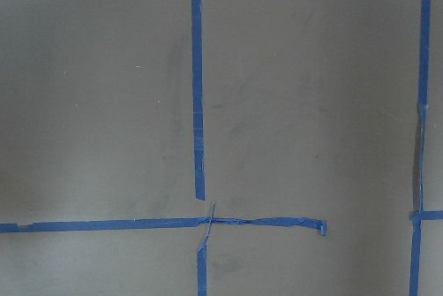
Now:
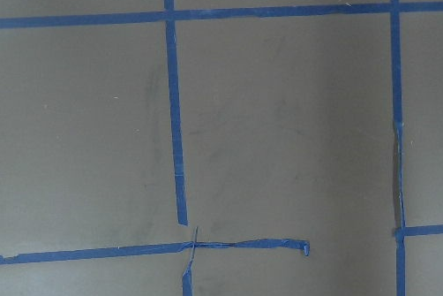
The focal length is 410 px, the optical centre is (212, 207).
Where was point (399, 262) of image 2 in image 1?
[414, 246]
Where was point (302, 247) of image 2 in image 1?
[318, 227]
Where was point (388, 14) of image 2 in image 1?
out of view
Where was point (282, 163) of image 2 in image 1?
[303, 141]
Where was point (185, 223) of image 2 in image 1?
[203, 198]
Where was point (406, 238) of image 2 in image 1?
[423, 222]
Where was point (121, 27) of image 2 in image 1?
out of view
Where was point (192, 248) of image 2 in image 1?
[209, 224]
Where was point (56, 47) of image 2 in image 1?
[78, 11]
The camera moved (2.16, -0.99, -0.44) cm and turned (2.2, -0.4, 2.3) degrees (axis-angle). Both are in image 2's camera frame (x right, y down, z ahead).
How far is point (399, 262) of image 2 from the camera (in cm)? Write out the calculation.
Same point in image 1: (414, 246)
Lens distortion: small
Without the rotation = (414, 246) rotated by (-2.2, 0.4, -2.3) degrees = (420, 254)
Shift in x = 420 - 399 = 21 px
Pixels from centre = 420 - 212 = 208 px
Depth = (focal length * move right - pixels from centre * move ahead) / shift = (410 * 2.16 - 208 * (-0.44)) / 21 = (885.6 - (-91.52)) / 21 = 977.12 / 21 = 46.5 cm
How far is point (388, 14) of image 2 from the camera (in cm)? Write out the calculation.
Same point in image 1: out of view, so can't triangulate
Estimated depth: about 42.9 cm
